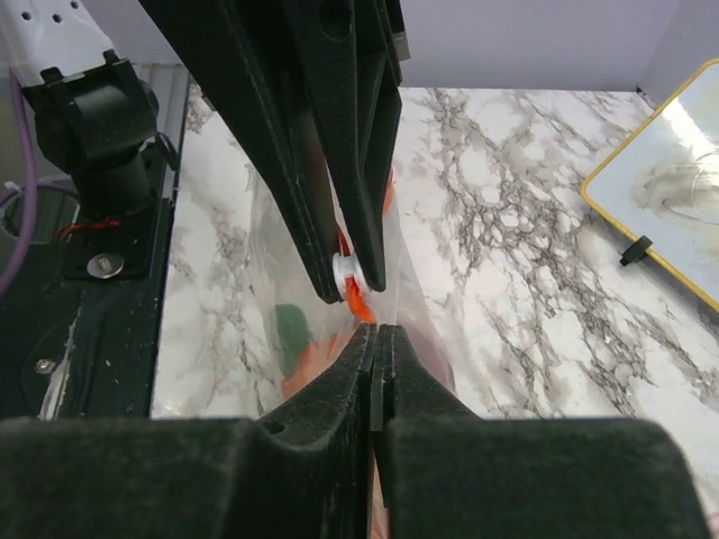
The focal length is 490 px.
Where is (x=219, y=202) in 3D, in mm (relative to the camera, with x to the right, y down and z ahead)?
(-146, -70, 528)

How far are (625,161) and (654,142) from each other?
3.6 cm

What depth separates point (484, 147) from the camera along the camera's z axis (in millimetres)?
634

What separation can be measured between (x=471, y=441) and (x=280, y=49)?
13.5cm

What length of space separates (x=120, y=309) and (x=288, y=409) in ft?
1.30

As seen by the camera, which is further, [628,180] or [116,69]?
[628,180]

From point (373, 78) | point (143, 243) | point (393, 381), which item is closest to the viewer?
point (393, 381)

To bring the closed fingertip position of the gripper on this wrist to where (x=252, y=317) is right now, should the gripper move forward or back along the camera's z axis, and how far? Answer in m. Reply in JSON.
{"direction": "forward", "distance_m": 0.287}

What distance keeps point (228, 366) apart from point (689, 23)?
2.716 ft

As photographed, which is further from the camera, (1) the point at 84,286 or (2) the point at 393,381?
(1) the point at 84,286

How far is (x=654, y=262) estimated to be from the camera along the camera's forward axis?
513 millimetres

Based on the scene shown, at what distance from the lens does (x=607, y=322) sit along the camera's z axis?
1.491 ft

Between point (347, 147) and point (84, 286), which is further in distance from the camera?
point (84, 286)

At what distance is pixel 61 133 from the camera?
1.323 feet

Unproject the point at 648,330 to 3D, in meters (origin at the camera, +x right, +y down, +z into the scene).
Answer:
(0.283, 0.060, 0.451)

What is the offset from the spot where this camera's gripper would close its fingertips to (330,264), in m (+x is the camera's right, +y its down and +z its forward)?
(-0.016, -0.021, 0.005)

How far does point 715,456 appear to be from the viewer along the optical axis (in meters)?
0.37

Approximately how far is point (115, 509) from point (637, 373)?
1.564 ft

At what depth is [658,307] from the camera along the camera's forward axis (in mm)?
472

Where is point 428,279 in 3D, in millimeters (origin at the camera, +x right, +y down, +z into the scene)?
(69, 9, 477)

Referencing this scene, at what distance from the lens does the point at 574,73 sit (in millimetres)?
792

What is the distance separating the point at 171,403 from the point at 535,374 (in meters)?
0.30

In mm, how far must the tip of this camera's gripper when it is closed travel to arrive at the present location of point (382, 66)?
88

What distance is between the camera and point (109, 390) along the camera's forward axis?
0.38 meters

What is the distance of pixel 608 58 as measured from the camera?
0.78 meters

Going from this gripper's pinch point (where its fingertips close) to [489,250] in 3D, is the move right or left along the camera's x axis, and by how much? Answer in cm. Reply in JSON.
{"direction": "right", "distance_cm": 13.1}

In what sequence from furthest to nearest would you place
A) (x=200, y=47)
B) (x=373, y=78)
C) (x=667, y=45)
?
(x=667, y=45), (x=373, y=78), (x=200, y=47)
